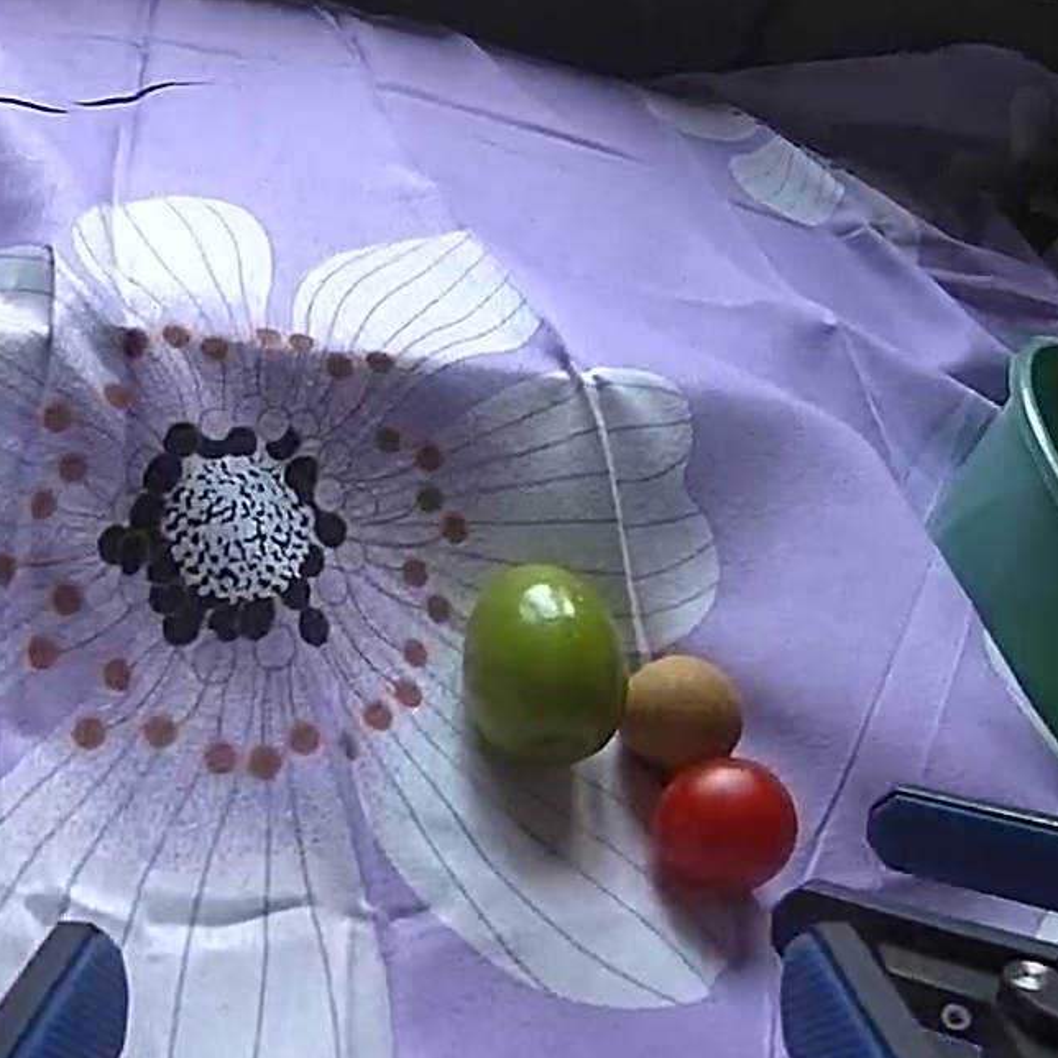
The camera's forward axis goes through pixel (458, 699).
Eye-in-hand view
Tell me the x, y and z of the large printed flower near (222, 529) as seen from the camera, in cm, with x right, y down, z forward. (-4.7, -2.8, 18.8)
